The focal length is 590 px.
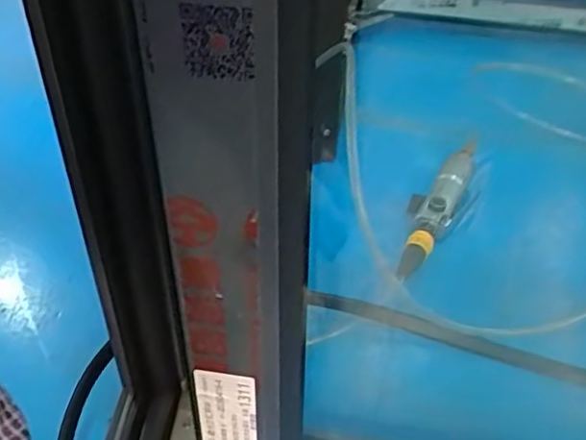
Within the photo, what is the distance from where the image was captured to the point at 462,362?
523 millimetres

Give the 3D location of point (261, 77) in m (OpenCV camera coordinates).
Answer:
(-0.010, -0.044, 0.183)

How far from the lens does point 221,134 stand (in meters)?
0.20

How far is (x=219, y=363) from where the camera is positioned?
278 millimetres

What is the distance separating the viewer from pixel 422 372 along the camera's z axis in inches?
20.71

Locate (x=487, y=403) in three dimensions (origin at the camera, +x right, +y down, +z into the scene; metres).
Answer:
(0.169, 0.160, 0.511)

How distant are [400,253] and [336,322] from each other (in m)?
0.11

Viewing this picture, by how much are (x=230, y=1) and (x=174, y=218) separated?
8.9cm

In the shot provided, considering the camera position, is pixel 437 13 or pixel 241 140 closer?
pixel 241 140

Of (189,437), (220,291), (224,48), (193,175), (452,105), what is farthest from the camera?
(452,105)

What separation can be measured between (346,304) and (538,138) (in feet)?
1.35

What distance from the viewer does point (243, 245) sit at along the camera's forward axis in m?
0.23

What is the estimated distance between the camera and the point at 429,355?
1.737ft

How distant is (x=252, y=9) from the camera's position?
6.72 inches

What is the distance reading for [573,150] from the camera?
77.2 centimetres

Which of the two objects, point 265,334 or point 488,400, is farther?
point 488,400

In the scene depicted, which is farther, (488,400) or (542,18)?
(542,18)

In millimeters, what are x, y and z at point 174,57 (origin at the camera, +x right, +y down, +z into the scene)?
(-37, -51, 184)

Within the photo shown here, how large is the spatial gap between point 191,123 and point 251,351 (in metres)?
0.12

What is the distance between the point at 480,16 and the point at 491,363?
816 millimetres

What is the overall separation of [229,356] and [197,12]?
159mm

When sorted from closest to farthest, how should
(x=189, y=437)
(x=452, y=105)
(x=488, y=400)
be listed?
(x=189, y=437), (x=488, y=400), (x=452, y=105)

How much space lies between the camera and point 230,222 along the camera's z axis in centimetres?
22.3
